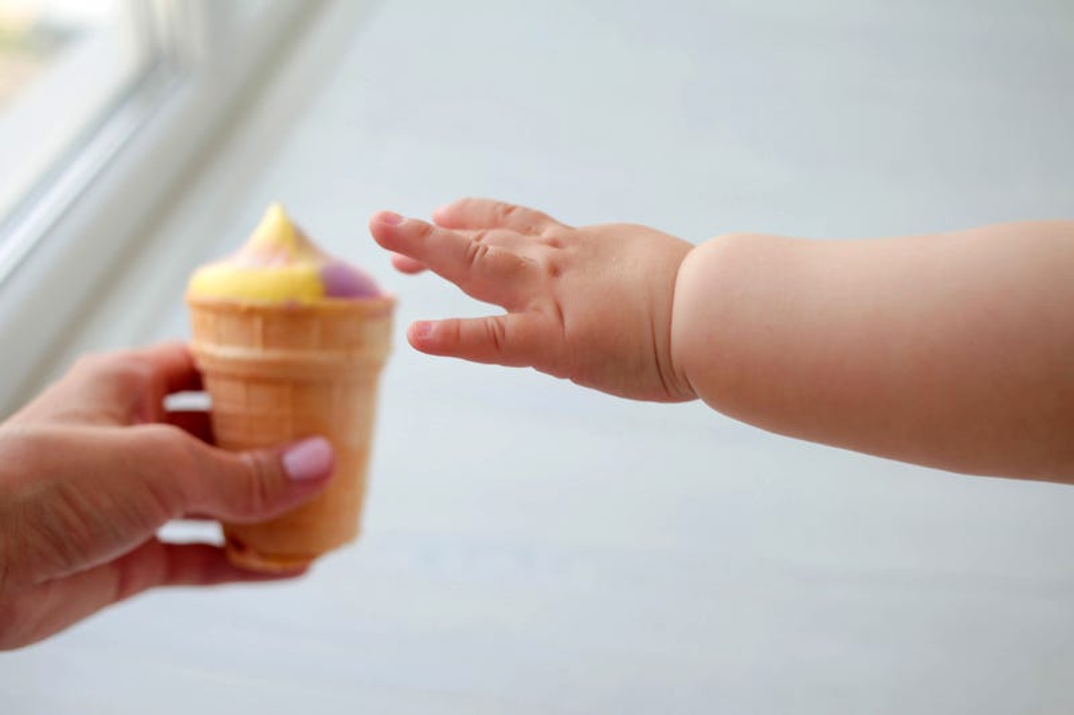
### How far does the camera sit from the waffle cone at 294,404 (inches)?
approx. 25.3 inches

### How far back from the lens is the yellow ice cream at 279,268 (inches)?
approx. 24.8 inches

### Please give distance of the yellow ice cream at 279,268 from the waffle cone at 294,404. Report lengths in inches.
approx. 1.9 inches

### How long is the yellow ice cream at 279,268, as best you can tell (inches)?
approx. 2.4 inches

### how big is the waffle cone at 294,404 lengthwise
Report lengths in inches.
approx. 3.5 inches

